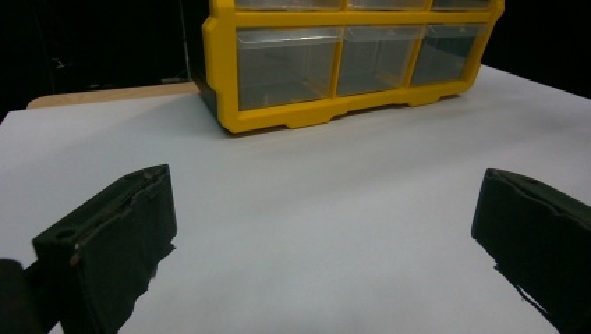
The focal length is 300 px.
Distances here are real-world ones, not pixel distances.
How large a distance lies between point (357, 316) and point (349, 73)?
0.894 feet

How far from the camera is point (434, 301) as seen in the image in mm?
184

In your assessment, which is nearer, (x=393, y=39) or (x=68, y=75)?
(x=393, y=39)

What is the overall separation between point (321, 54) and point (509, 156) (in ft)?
0.778

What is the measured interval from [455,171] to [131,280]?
1.001ft

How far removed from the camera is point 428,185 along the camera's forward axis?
0.915 feet

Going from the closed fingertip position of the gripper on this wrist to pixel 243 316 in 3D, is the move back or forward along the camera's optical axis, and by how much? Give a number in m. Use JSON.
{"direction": "forward", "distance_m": 0.054}

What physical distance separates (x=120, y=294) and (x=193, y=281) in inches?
5.08

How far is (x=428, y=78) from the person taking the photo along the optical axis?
0.427 m

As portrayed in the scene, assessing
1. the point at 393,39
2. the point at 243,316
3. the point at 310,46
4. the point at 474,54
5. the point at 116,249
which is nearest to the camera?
the point at 116,249

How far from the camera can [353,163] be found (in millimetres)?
300

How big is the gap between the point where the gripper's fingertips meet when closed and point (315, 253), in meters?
0.107

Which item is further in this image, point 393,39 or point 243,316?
point 393,39

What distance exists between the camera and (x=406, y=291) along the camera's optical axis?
0.188 m

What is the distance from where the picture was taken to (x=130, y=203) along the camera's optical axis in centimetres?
6.8

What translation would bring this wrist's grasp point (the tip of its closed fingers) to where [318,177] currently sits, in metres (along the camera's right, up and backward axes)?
(0.011, -0.002, -0.164)

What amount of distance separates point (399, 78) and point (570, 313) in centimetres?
37.6

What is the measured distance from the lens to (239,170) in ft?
0.911

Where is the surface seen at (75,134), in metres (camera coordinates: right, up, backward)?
(-0.225, 0.034, -0.307)

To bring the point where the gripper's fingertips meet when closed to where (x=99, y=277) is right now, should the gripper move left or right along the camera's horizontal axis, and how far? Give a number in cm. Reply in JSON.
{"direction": "left", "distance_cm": 4.7}

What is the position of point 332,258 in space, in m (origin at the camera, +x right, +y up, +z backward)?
(0.025, -0.062, -0.205)

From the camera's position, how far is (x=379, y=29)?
334 millimetres

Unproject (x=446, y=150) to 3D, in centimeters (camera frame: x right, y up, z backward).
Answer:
(16.7, 1.8, -33.3)

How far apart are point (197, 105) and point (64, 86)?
1.179 meters

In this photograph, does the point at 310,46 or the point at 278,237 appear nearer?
the point at 278,237

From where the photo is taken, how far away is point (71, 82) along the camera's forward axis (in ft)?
3.995

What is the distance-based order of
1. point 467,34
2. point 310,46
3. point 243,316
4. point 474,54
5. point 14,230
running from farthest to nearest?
point 474,54 → point 467,34 → point 310,46 → point 14,230 → point 243,316
